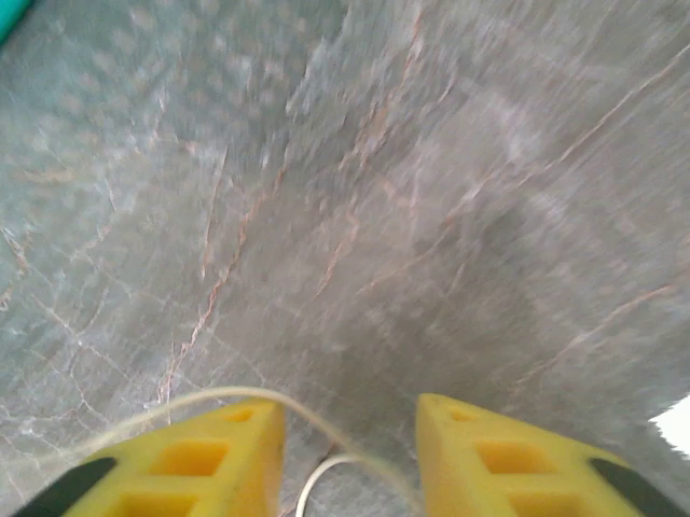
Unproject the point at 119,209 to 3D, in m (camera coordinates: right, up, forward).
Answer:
(-0.068, 0.013, 0.124)

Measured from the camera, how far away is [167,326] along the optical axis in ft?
0.392

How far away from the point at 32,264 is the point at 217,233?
6.7 cm

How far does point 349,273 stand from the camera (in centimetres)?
10.6

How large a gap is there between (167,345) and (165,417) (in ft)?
0.068

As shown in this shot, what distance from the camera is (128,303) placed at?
12.3 centimetres

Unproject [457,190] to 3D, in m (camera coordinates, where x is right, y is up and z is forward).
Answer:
(0.025, 0.015, 0.099)

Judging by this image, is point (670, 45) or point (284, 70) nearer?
point (670, 45)

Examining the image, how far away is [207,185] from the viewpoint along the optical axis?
0.382 feet

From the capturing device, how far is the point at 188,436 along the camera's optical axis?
0.071 meters

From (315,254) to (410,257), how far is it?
0.079 feet

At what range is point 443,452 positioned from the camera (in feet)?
0.229

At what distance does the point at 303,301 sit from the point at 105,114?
8.4 centimetres

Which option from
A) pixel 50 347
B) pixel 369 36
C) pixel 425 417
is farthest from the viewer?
pixel 50 347

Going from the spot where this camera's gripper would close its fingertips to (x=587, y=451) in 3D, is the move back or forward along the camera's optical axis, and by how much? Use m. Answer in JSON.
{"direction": "back", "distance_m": 0.028}

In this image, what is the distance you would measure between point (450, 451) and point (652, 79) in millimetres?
87

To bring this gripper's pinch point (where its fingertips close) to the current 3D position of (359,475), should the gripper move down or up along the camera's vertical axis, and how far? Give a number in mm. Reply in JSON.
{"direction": "down", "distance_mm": 20}

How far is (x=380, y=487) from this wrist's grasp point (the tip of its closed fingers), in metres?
0.025

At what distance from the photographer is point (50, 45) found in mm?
131

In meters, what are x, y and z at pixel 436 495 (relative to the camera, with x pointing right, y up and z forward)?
(0.016, -0.044, 0.076)

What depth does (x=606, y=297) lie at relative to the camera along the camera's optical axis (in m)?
0.091

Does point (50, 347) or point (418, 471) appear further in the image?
point (50, 347)

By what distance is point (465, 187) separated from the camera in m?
0.098

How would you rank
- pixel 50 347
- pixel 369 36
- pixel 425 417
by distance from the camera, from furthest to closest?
1. pixel 50 347
2. pixel 369 36
3. pixel 425 417

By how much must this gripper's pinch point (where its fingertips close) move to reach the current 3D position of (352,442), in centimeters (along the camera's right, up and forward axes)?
(0.0, -1.2, 1.2)
